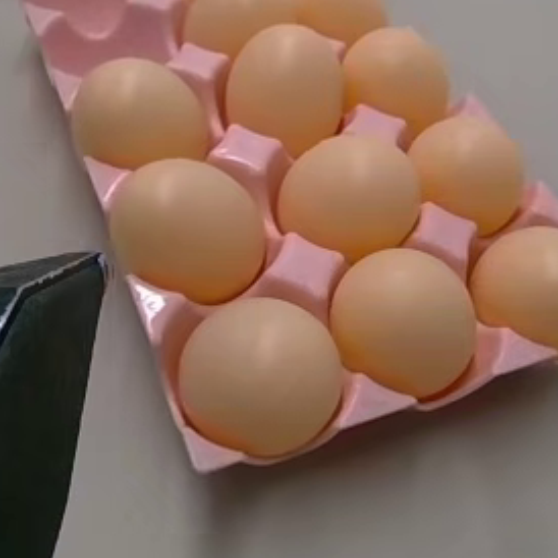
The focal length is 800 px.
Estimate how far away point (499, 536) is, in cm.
20.2
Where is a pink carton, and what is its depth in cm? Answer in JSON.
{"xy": [100, 35], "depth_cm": 30.1}
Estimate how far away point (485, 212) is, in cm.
25.2
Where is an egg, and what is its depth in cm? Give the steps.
Position in the image: (259, 373)
Edges: (183, 348), (336, 403)
Size in pixels = √((336 - 183)² + (403 - 348)²) = 163 px
Actual size ≈ 4.1 cm
Distance = focal length · actual size / size in pixels = 800 · 4.1 / 163 = 20.1 cm
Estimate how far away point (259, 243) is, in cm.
22.8
